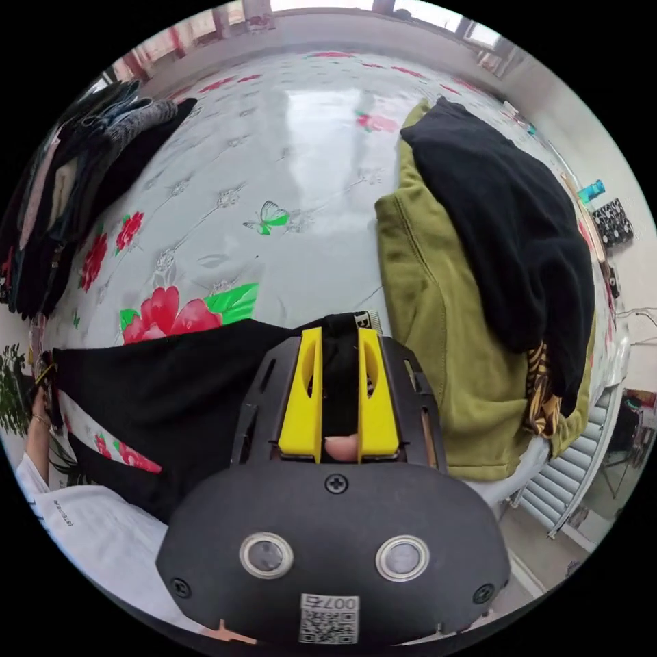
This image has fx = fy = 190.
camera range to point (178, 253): 17.5 centimetres
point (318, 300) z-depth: 17.1 centimetres
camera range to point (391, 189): 17.9 centimetres
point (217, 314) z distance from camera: 17.0 centimetres
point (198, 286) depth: 17.2 centimetres
